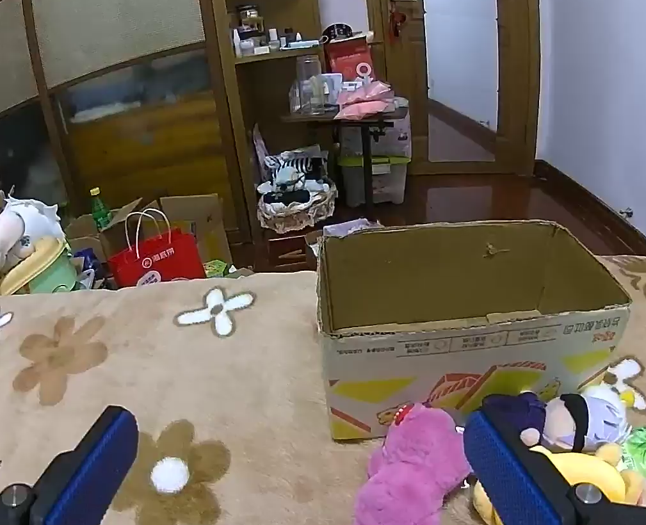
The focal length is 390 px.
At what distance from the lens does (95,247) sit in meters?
0.997

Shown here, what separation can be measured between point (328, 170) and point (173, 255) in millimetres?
821

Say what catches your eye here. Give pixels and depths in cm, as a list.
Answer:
- flowered blanket (179, 366): 38.1 cm
- pink plush bear (403, 487): 20.9 cm
- red paper bag (157, 264): 95.1 cm

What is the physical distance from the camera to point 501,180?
1976mm

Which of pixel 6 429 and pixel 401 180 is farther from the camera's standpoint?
pixel 401 180

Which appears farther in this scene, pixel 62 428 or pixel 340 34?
pixel 340 34

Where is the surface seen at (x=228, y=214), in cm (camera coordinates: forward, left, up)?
(143.6, 35.0, 18.1)

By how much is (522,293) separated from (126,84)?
1.432 meters

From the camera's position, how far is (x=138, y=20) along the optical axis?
3.376 feet

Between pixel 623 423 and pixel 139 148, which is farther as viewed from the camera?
pixel 139 148

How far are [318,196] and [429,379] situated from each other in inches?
44.22

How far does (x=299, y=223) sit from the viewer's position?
4.280 feet

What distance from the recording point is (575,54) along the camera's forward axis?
1.424 meters

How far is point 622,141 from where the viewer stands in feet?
4.140

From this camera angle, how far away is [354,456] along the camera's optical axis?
28.0 centimetres

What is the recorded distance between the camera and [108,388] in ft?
1.166

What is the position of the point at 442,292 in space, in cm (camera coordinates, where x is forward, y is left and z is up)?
(39.1, -12.2, -3.0)

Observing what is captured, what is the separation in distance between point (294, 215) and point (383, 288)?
3.052ft
